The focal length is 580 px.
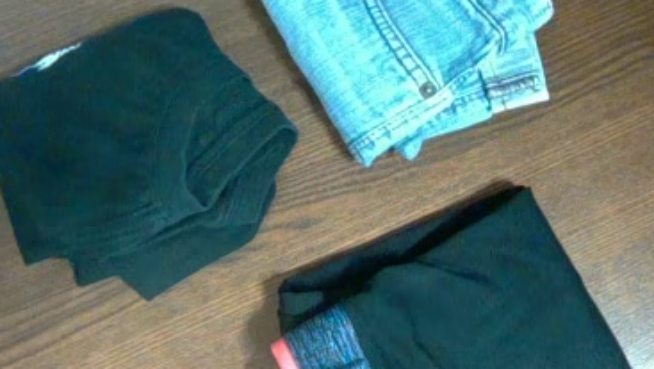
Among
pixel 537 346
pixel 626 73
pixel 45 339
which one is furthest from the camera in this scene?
pixel 626 73

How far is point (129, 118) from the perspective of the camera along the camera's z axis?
0.35m

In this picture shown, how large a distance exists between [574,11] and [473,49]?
0.351 ft

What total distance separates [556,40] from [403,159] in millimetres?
137

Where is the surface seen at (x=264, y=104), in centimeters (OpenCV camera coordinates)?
(-3.7, -4.8, 36.2)

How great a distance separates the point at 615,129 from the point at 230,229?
0.26 metres

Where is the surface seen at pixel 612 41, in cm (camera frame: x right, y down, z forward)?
(19.6, -9.8, 39.4)

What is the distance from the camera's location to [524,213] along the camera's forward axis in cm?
34.5

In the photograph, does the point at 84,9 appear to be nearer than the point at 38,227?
No

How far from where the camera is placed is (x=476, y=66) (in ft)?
1.15

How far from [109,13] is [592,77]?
327 mm

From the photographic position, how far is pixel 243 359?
1.130 feet

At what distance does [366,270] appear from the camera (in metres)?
0.35

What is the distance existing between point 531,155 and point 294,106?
15.8 centimetres

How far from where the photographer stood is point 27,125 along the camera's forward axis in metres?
0.35

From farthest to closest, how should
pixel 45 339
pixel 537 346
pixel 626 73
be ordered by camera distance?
pixel 626 73 > pixel 45 339 > pixel 537 346

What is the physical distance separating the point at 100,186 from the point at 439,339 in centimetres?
21.3

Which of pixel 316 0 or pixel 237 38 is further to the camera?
pixel 237 38

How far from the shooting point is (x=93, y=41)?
1.200ft

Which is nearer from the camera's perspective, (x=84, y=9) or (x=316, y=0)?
(x=316, y=0)

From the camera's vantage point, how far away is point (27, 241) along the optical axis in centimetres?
33.9

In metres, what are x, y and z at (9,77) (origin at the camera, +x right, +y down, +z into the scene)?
(-0.206, -0.069, 0.392)

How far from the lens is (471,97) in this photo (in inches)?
13.84
